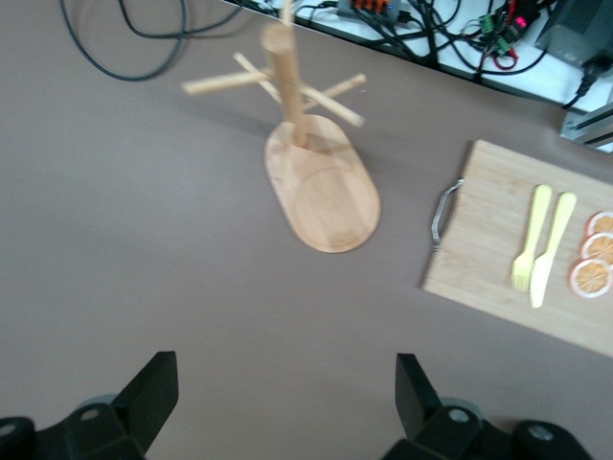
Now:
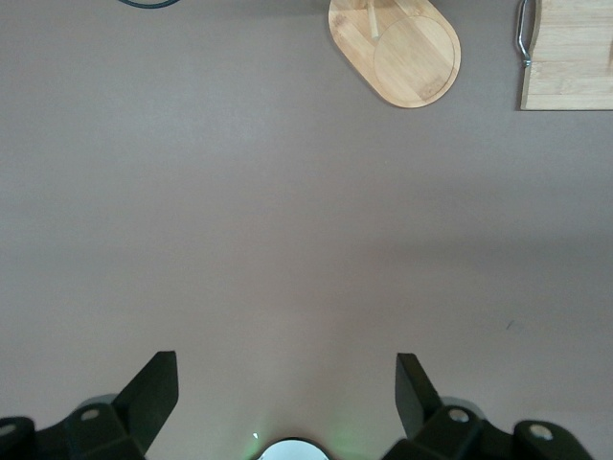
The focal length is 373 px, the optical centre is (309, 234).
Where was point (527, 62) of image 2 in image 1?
[436, 248]
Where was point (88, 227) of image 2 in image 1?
out of view
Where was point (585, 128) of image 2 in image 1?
[479, 329]
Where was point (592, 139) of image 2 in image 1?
[483, 341]
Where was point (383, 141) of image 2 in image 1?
[283, 272]
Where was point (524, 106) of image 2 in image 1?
[425, 287]
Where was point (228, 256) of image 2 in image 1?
[88, 331]
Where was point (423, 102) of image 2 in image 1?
[331, 248]
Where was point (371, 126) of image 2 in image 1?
[276, 253]
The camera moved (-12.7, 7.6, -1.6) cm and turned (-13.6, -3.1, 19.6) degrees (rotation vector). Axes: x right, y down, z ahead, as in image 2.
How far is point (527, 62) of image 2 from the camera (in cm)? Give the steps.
Same point in image 1: (436, 248)
Lens distortion: small
Without the rotation = (436, 248) rotated by (13.6, 3.1, -19.6) degrees = (445, 110)
Disparity in x = 445 - 527 = -82 px
Pixels from centre = 445 - 309 = 136 px
Depth = (focal length × move right - pixels from centre × move ahead) / disparity = (373 × (-12.7) - 136 × (-1.6)) / (-82) = (-4737.1 - (-217.6)) / (-82) = -4519.5 / (-82) = 55.1 cm
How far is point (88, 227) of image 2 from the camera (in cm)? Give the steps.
Same point in image 1: out of view, so can't triangulate
Depth ≈ 64.4 cm
